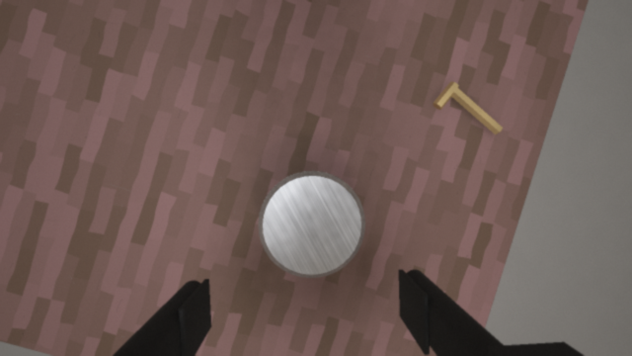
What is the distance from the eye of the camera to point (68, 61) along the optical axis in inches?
10.45

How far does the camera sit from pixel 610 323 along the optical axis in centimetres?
113.2

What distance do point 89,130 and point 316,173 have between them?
19.8cm

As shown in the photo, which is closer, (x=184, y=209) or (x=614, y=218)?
(x=184, y=209)

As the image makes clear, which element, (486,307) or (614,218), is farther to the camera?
(614,218)

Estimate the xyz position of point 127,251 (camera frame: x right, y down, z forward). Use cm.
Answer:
(-16.2, 6.4, 27.1)

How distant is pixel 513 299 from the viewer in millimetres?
1110

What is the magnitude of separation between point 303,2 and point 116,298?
304mm

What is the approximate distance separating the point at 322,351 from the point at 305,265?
96 mm

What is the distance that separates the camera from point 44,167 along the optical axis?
0.27 m

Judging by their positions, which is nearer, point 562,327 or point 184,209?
point 184,209

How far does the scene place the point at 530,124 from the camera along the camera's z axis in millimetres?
289

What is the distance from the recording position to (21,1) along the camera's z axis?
263mm

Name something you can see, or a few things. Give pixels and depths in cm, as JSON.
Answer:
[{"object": "hex key", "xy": [467, 105], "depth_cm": 27.8}, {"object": "can", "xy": [311, 223], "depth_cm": 24.4}]

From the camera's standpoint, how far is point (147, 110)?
0.885 ft

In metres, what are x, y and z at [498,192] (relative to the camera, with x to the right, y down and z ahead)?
(0.168, 0.013, 0.289)

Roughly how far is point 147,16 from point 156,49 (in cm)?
2.9

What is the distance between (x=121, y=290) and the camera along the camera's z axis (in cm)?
27.1
